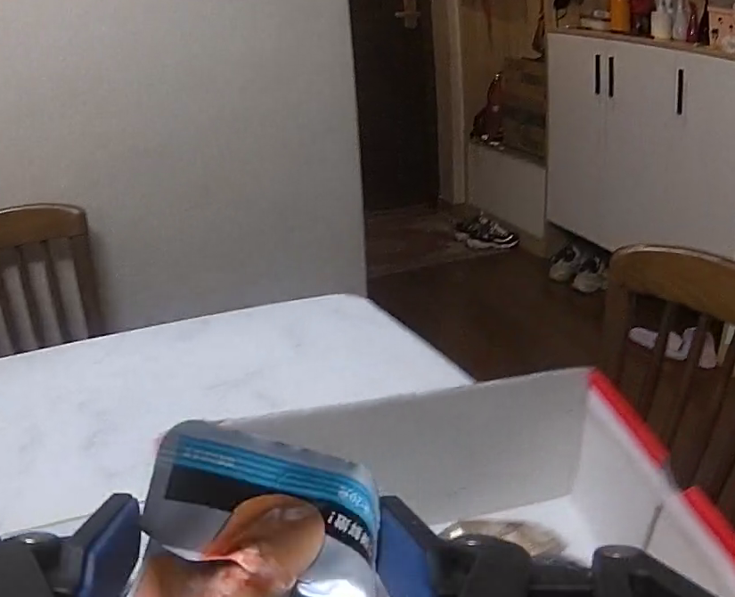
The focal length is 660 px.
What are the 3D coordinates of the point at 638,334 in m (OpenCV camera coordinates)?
(0.958, 0.109, 2.196)

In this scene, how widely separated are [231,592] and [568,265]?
2621 mm

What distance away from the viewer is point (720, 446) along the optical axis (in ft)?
5.116

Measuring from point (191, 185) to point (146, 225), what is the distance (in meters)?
0.124

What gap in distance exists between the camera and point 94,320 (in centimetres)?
126.7

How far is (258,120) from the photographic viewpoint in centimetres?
133.1

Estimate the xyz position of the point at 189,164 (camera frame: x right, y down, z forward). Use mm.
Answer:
(-355, -277, 1299)

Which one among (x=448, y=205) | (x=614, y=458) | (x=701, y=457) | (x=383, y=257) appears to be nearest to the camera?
(x=614, y=458)

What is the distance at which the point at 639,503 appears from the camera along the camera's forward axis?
36.2 centimetres

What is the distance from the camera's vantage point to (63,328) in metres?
1.254

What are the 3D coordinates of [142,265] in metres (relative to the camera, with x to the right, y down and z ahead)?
(-0.467, -0.074, 1.328)

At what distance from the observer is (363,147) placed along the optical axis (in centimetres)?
317.2

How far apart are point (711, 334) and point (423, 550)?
2.282 m

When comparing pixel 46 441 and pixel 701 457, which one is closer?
pixel 46 441

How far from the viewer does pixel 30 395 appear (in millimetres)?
597

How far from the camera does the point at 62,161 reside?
1182mm

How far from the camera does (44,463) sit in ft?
1.647

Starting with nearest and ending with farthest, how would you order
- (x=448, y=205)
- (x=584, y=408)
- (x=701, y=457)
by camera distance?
(x=584, y=408) < (x=701, y=457) < (x=448, y=205)

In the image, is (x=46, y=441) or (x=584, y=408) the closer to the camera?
(x=584, y=408)

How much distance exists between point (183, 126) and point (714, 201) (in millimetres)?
1602

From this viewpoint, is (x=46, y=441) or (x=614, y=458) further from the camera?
(x=46, y=441)

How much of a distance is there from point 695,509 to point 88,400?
0.527 m

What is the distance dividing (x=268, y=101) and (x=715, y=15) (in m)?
1.617
